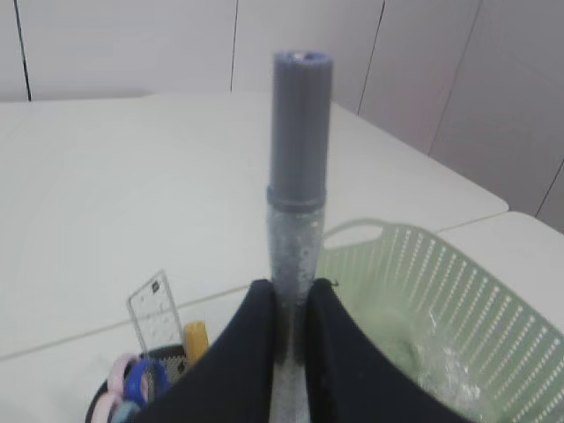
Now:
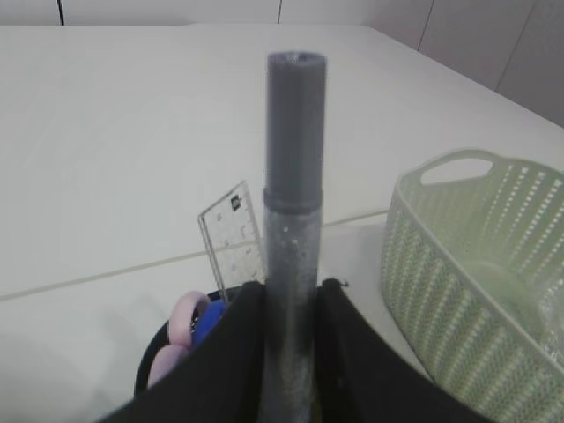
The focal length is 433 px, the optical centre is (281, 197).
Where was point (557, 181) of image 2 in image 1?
[432, 241]
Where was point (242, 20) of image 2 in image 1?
[197, 90]
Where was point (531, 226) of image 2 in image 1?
[419, 277]
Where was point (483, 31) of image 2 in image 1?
[414, 92]
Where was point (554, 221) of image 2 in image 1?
[434, 273]
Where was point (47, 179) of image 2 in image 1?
[14, 253]
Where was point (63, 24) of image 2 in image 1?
[29, 100]
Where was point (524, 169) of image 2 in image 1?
[408, 231]
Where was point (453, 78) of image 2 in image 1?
[382, 140]
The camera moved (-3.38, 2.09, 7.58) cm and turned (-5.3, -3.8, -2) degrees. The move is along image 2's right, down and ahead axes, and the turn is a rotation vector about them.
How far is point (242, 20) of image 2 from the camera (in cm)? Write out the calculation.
In image 1: (197, 90)
Lens distortion: small
Without the rotation = (197, 90) rotated by (5.3, 3.8, 2) degrees = (229, 45)
Disparity in y = 45 - 20 = 25 px
Pixels from centre = 45 - 197 = -152 px
Depth = (focal length * move down - pixels from centre * move ahead) / disparity = (433 * 2.09 - (-152) * 7.58) / 25 = (904.97 - (-1152.16)) / 25 = 2057.13 / 25 = 82.3 cm
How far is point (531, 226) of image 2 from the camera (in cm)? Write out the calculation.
In image 1: (419, 277)
Lens distortion: small
Without the rotation = (419, 277) rotated by (5.3, 3.8, 2) degrees = (447, 243)
Disparity in x = 447 - 531 = -84 px
Pixels from centre = 447 - 281 = 166 px
Depth = (focal length * move right - pixels from centre * move ahead) / disparity = (433 * (-3.38) - 166 * 7.58) / (-84) = (-1463.54 - 1258.28) / (-84) = -2721.82 / (-84) = 32.4 cm
